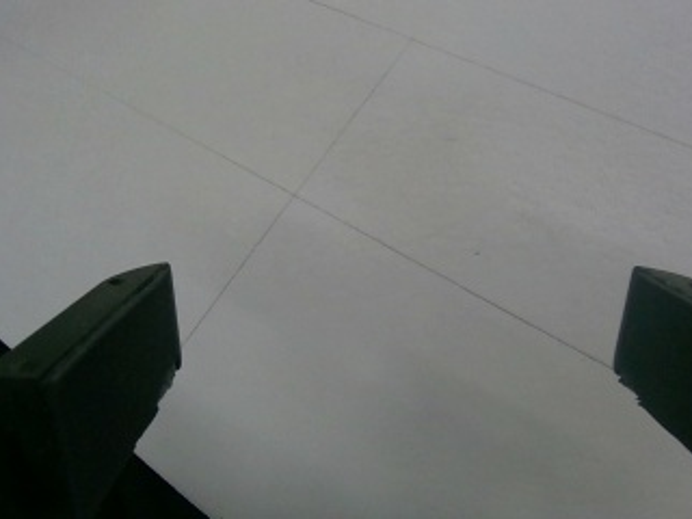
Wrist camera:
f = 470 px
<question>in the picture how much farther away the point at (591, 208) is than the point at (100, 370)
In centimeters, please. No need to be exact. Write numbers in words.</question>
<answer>Ten centimetres.</answer>
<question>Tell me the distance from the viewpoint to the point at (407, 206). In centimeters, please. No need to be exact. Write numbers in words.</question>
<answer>Eighteen centimetres.</answer>
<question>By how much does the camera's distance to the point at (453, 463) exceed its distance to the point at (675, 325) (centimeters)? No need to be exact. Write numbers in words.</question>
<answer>Eight centimetres.</answer>
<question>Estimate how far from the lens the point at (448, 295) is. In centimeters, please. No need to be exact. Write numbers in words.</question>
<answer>Seventeen centimetres.</answer>
